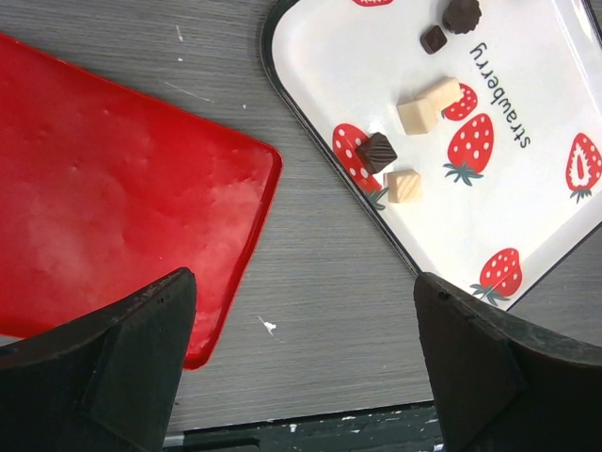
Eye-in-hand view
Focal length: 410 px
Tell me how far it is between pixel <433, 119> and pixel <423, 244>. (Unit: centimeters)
11.7 centimeters
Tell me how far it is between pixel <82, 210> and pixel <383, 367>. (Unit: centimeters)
30.8 centimeters
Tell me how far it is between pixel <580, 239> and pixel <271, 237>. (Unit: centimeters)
32.0 centimeters
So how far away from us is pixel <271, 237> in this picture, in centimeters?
34.7 centimeters
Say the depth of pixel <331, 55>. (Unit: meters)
0.318 meters
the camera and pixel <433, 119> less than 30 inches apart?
yep
